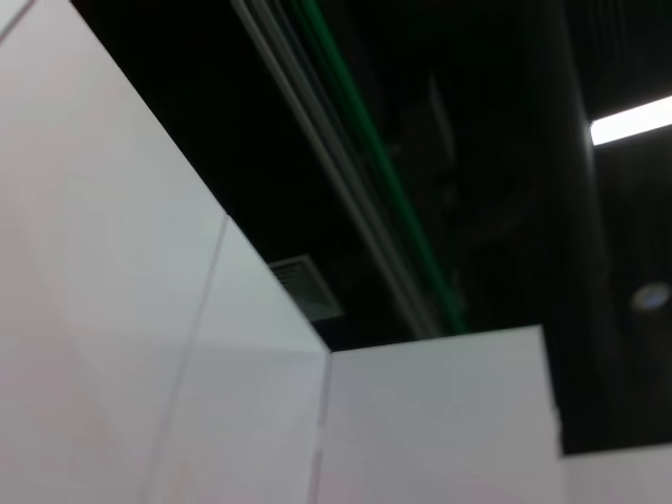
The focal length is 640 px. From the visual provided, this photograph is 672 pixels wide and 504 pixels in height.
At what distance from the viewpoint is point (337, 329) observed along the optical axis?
3.90 meters

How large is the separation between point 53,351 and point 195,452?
8.64 inches

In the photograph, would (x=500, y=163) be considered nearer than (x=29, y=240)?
No

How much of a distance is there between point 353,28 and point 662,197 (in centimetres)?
180.0

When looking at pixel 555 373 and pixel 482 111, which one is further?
pixel 555 373

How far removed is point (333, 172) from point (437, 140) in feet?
1.75

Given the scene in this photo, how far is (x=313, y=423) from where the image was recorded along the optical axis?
104.2 cm

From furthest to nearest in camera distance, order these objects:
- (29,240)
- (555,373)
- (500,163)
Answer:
(555,373) > (500,163) > (29,240)

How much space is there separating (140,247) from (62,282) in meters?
0.14

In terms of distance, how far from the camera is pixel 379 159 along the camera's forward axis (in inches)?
114.77

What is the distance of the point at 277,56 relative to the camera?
2.44 meters

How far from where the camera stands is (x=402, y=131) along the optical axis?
115.50 inches

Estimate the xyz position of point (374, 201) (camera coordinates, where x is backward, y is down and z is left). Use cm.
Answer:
(-305.0, -25.9, -21.7)

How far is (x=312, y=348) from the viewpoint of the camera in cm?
113.1

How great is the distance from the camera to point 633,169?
10.194ft

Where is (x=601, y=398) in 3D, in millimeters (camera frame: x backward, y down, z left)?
(-4288, 954, -1806)

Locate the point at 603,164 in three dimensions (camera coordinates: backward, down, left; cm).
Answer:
(-309.1, -43.6, -131.3)

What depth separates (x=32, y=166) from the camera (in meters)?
0.61

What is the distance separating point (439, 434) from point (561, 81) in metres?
2.19

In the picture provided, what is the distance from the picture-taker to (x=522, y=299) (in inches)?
148.26

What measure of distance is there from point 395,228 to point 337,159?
0.58 m

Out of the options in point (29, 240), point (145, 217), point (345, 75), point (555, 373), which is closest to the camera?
point (29, 240)

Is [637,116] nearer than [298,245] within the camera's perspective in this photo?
Yes
